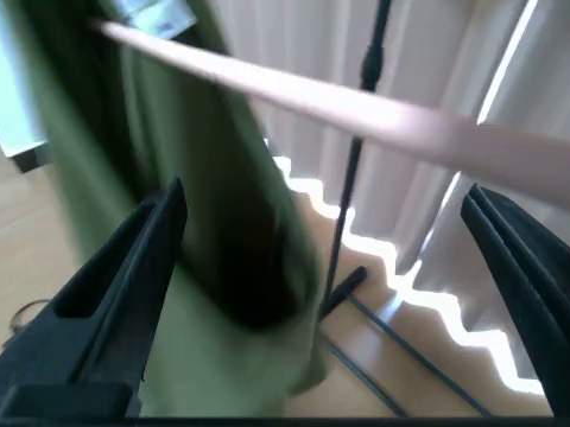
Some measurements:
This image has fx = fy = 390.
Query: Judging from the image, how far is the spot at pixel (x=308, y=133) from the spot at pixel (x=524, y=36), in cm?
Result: That's roughly 70.7 centimetres.
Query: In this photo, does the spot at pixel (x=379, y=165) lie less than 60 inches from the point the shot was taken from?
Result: yes
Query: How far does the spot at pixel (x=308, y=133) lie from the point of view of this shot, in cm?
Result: About 123.5 centimetres.
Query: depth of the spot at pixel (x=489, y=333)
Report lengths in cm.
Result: It's about 107.7 centimetres away.
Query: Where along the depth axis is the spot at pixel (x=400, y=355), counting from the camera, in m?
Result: Close to 1.066 metres.
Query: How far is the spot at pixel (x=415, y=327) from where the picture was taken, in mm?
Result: Roughly 1109 millimetres from the viewpoint.
